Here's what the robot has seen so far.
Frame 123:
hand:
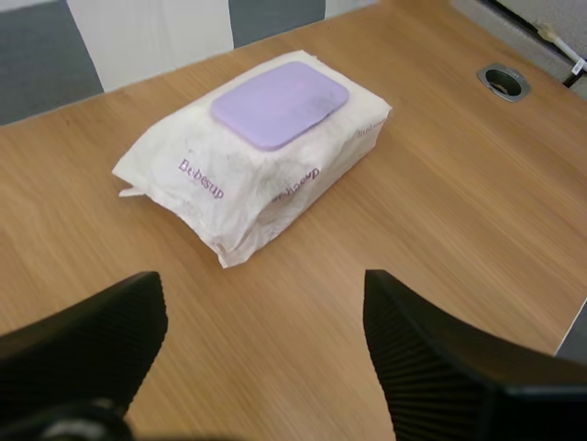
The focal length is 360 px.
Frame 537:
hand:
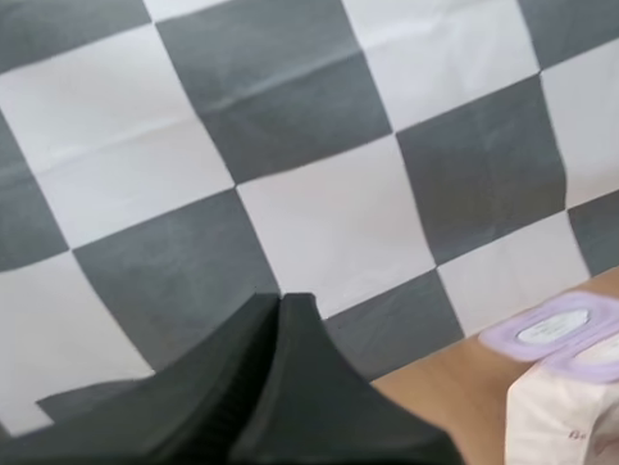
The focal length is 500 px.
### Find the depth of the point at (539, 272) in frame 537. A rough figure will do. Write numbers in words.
Fifty-three centimetres.

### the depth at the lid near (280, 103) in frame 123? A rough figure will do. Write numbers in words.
Twenty-eight centimetres.

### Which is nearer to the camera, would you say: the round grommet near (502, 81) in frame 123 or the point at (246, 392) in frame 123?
The point at (246, 392) in frame 123.

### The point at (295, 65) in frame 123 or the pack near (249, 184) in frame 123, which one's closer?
The pack near (249, 184) in frame 123.

